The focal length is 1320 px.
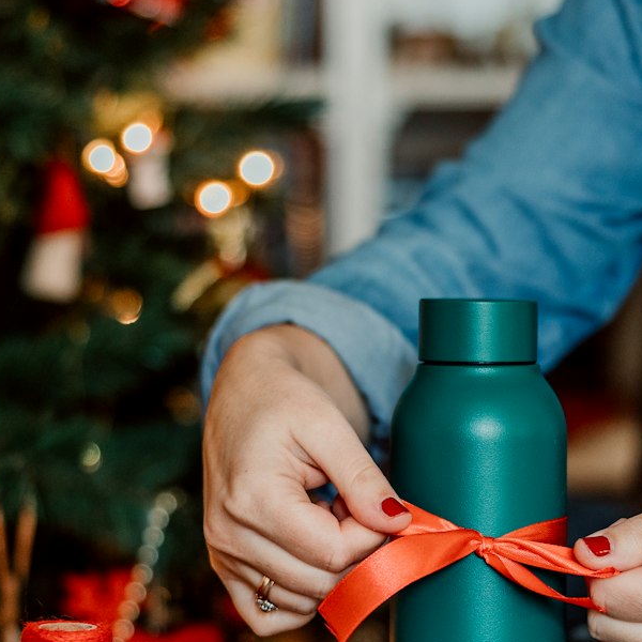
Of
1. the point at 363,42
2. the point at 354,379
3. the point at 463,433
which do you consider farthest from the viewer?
the point at 363,42

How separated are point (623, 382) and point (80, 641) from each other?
1765 mm

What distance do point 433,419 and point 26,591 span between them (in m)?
0.86

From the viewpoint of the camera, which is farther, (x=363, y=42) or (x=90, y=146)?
(x=363, y=42)

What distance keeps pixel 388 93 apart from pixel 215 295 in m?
0.76

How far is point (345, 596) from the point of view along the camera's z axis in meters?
0.66

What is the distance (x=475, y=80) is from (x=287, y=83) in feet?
1.01

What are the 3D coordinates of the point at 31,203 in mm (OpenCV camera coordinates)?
(-306, -124, 1403)

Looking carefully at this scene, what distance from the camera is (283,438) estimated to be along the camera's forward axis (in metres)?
0.72

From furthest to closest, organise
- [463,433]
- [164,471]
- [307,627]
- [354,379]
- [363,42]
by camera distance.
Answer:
[363,42] → [307,627] → [164,471] → [354,379] → [463,433]

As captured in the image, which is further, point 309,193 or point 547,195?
point 309,193

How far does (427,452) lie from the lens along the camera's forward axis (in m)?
0.67

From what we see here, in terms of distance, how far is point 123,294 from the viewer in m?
1.47

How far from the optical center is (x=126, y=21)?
1.46 meters

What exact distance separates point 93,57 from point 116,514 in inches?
20.2

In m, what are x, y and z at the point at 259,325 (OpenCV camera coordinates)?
(-0.04, 0.00, 0.89)

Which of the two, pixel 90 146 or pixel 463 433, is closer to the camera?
pixel 463 433

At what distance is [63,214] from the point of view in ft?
4.41

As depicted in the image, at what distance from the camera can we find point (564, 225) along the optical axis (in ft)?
3.46

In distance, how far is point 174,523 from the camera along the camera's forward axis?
4.46ft

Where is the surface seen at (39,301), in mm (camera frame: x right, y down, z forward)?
(-301, -21, 1408)

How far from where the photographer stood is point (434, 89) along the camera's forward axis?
214 cm

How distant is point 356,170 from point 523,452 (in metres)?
1.51
